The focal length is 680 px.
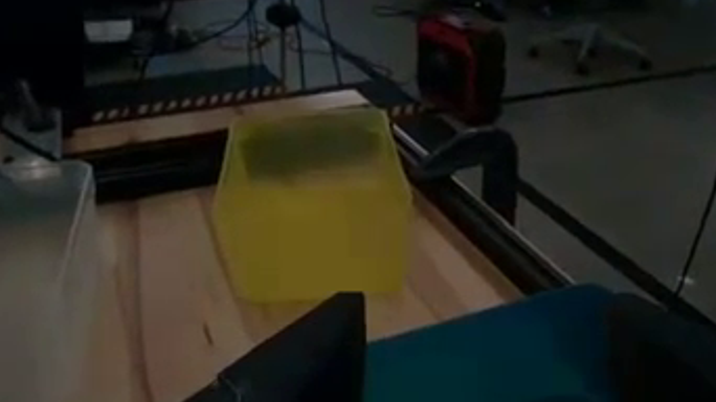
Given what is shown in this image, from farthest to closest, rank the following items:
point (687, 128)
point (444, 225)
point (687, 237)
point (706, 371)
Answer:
point (687, 128) > point (687, 237) > point (444, 225) > point (706, 371)

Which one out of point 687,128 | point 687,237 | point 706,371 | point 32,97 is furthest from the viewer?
point 687,128

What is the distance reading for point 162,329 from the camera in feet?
1.436

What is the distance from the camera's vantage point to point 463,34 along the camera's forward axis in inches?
107.50

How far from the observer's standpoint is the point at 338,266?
17.66 inches

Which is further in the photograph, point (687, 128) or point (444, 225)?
point (687, 128)

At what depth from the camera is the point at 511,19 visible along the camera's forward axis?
398.2 centimetres

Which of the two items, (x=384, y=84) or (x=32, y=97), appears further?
(x=384, y=84)

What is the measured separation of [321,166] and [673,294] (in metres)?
1.517

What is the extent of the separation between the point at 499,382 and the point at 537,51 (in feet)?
11.387

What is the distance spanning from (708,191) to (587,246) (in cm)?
61.8

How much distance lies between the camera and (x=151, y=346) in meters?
0.424

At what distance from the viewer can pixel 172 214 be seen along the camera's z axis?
1.858 ft

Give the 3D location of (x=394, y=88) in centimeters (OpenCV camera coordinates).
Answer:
(17.6, -52.1, 317.0)

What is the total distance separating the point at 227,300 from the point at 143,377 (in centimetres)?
8.0

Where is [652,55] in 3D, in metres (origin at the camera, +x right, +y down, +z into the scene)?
(1.550, -0.767, 3.445)

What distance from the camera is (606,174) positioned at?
2392 millimetres

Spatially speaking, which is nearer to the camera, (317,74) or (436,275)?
(436,275)

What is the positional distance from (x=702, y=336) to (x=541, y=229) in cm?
208.2

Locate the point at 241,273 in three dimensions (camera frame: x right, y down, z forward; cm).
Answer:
(-7.4, 4.7, 44.8)

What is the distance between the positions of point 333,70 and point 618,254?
1.850 metres

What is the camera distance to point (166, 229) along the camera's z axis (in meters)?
0.546

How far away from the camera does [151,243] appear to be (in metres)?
0.528
